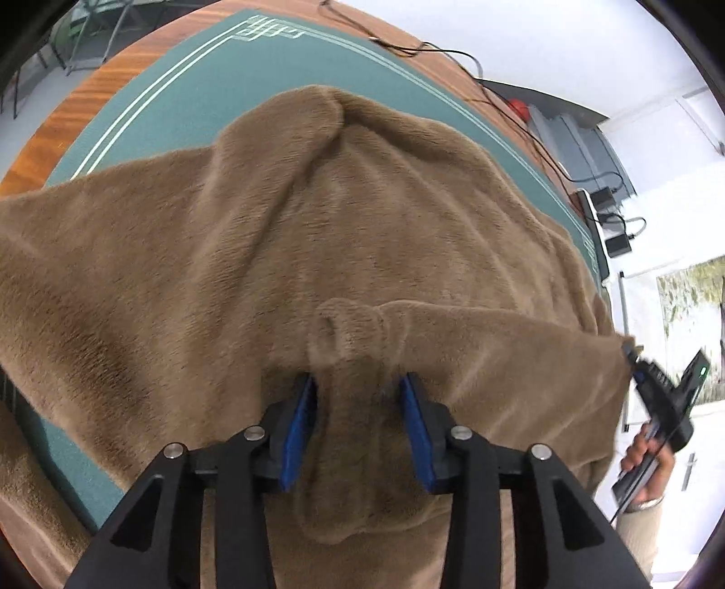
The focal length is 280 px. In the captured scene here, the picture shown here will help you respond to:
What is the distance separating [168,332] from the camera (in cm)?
10.5

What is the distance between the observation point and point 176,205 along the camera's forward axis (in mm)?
117

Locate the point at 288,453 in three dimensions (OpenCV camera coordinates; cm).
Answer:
(-2.0, 4.1, 7.1)

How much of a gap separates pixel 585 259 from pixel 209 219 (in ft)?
1.78

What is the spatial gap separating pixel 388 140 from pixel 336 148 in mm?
43

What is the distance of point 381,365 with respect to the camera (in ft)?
0.37

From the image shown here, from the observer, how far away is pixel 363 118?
15.9cm

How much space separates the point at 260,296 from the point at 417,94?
0.28m

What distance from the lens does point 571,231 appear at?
0.34 meters

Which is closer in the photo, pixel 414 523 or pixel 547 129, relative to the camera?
pixel 414 523

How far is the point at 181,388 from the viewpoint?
0.337 feet

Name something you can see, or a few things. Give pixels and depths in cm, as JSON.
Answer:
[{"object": "green mat", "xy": [190, 104], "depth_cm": 12.5}, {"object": "plush brown fleece garment", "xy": [363, 236], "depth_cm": 14.7}]

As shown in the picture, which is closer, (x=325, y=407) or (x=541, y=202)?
(x=325, y=407)

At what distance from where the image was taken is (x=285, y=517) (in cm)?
10.1

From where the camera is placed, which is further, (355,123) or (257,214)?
(355,123)

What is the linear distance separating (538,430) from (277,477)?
192 millimetres

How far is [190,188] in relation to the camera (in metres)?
0.12

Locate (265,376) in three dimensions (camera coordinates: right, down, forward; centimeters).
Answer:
(-4.2, 3.0, 11.9)
